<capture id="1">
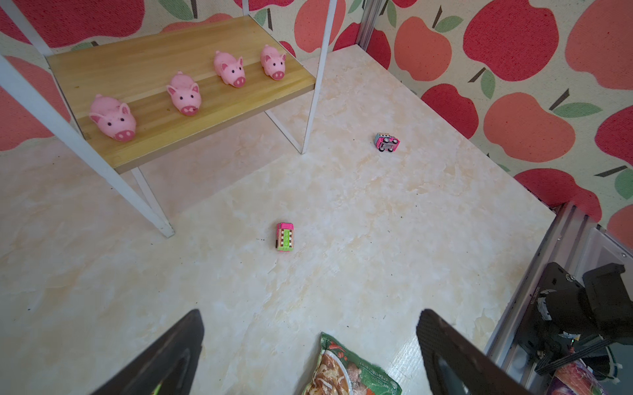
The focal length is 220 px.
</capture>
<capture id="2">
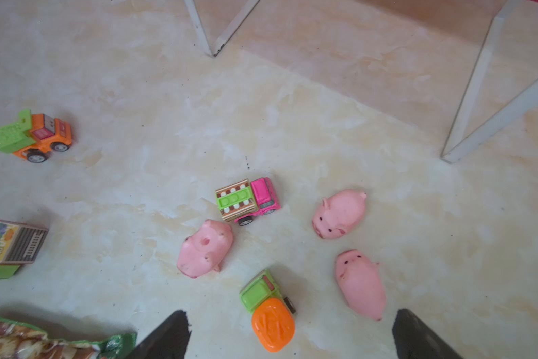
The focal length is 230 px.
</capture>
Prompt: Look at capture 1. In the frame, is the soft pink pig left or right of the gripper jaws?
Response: Left.

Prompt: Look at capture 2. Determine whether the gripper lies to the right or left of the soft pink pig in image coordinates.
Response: Left.

